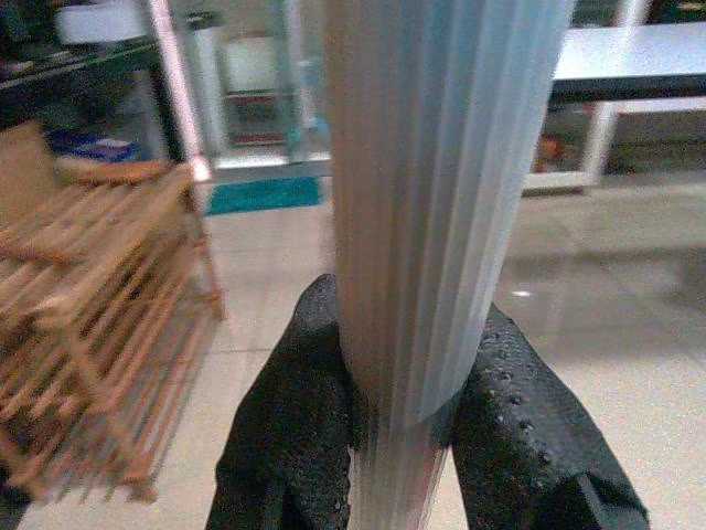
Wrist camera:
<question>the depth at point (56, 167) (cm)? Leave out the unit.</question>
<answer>100.6</answer>
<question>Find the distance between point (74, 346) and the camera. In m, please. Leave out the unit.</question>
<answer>0.591</answer>
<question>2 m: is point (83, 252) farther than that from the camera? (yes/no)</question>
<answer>No</answer>
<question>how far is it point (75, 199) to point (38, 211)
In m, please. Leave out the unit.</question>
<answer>0.068</answer>
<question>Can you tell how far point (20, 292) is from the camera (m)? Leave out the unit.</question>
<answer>0.606</answer>
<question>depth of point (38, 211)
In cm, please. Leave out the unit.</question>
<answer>84.0</answer>
